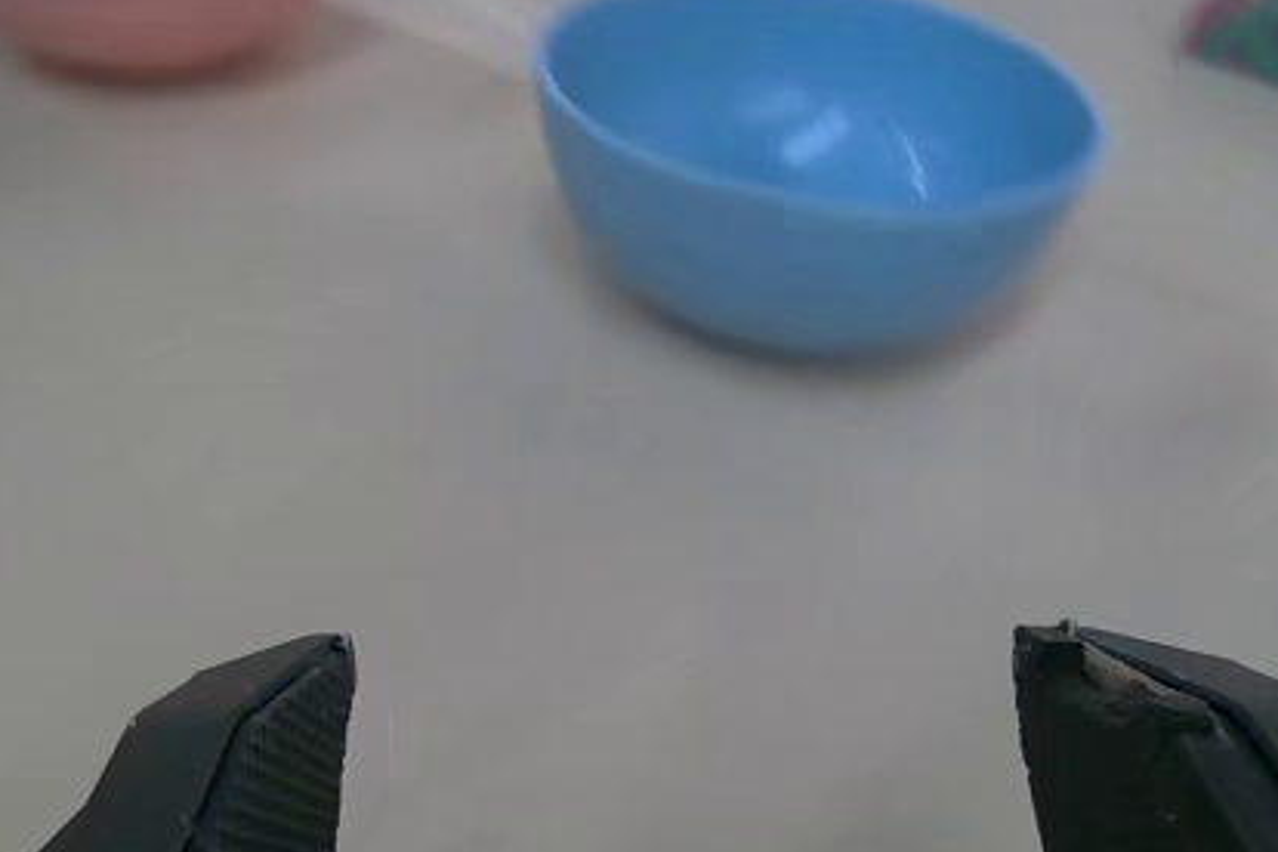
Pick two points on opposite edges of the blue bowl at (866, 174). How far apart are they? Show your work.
True size ≈ 11.2 cm
Edge pixels: (542, 120), (1069, 208)
Apparent size = √((1069 − 542)² + (208 − 120)²) = 534 px
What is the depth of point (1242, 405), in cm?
30.4
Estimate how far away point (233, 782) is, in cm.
7.3
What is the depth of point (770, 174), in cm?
33.5
